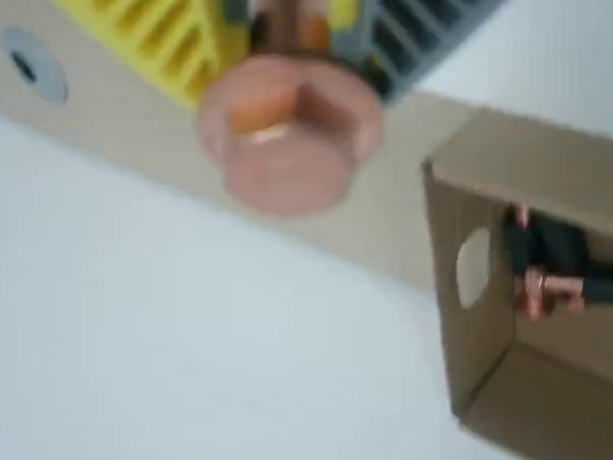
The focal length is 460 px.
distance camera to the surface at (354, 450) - 36 cm.
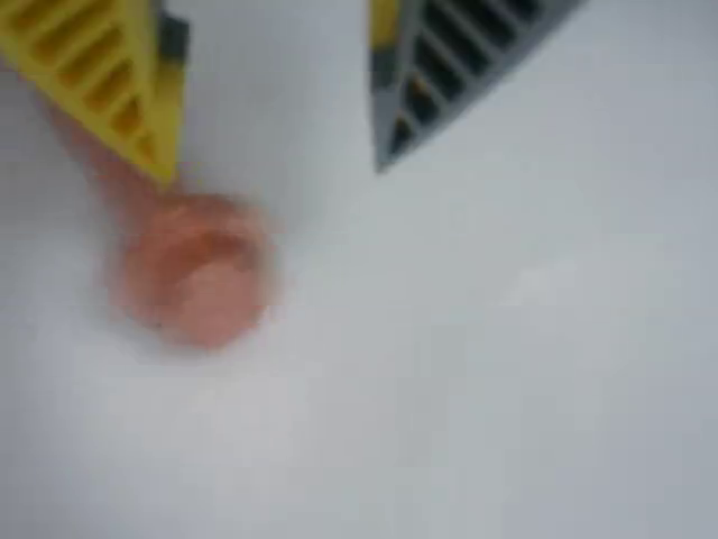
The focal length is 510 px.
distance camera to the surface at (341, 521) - 21 cm.
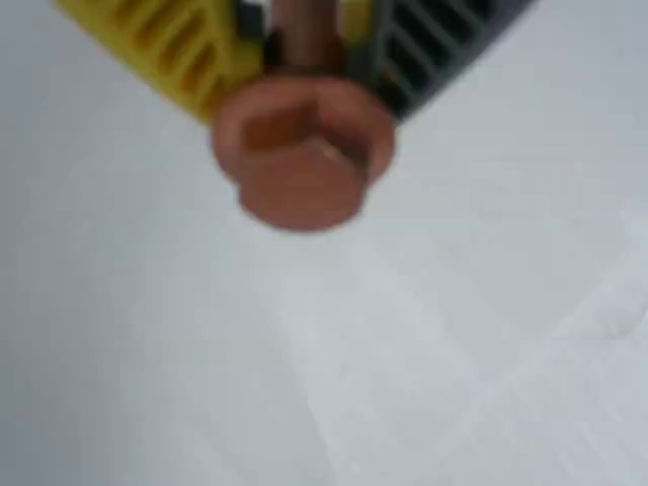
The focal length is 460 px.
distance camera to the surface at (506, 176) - 24 cm.
